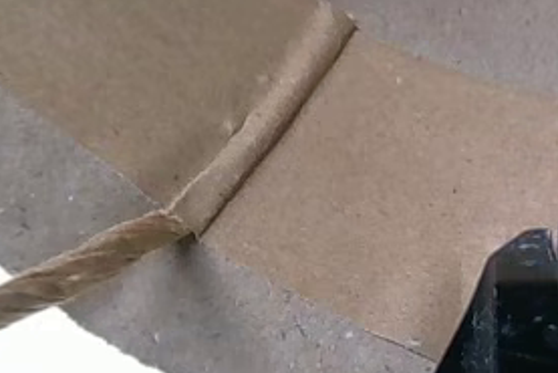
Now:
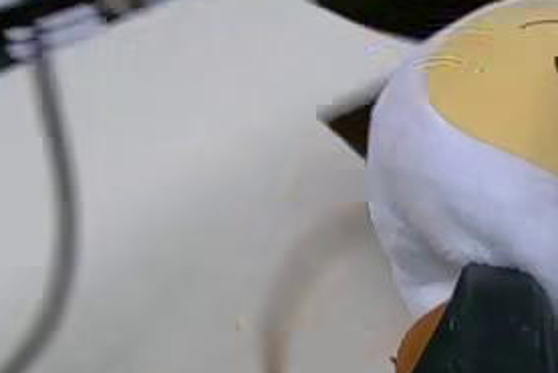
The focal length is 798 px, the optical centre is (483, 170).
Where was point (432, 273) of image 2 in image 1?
moved
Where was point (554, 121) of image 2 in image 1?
moved
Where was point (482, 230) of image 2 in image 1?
moved
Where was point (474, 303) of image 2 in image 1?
on the gripper
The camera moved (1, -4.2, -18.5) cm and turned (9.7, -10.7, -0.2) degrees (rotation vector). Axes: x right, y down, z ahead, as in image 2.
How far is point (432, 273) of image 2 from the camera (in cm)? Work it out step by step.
In image 1: it moved, so can't triangulate
Depth by eye ≈ 9.7 cm
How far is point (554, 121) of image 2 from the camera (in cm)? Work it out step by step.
In image 1: it moved, so can't triangulate
Depth by eye ≈ 9.2 cm
